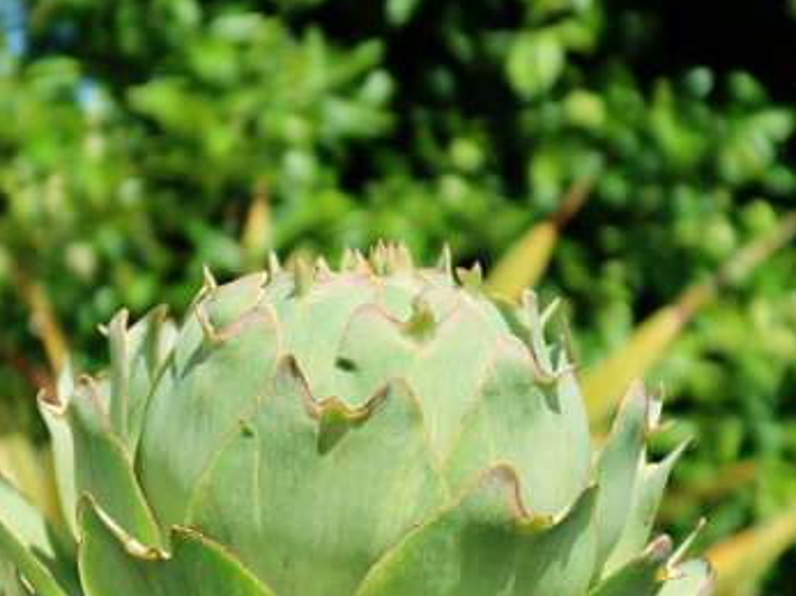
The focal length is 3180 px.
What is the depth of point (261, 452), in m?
0.49
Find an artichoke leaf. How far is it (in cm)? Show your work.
Pixel: (318, 491)
Opposite edges: (238, 555), (417, 408)
Size in the image = √((417 - 238)² + (555 - 408)²) = 232 px
Real size ≈ 3.6 cm
Depth = focal length × real size / size in the image = 3180 × 3.6 / 232 = 49.3 cm
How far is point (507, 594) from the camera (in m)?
0.49
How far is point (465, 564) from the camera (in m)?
0.49
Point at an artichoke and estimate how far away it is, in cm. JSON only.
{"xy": [353, 539], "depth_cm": 49.1}
